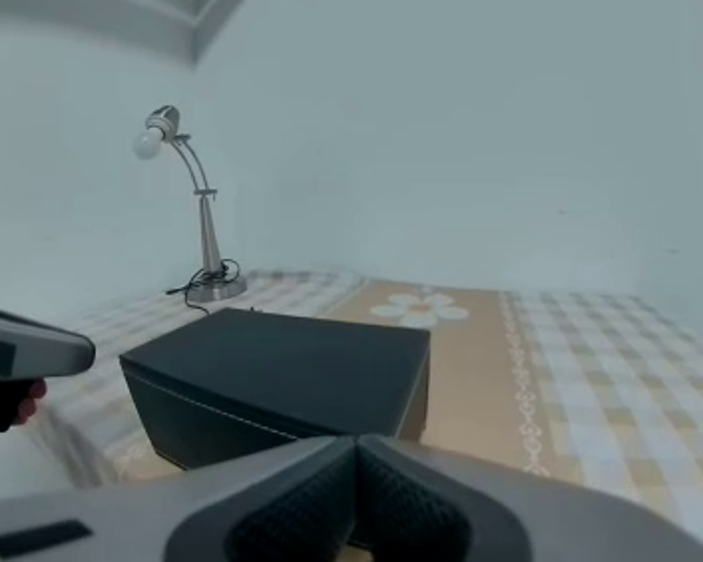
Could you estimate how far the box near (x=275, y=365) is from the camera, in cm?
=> 17.5 centimetres
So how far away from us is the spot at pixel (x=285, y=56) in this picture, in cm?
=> 68.6 centimetres
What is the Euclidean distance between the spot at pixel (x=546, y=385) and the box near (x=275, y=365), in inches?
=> 11.2 inches
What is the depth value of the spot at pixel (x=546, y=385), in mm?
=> 279 millimetres
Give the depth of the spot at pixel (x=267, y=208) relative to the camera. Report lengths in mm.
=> 813 millimetres
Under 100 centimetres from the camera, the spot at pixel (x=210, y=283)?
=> yes
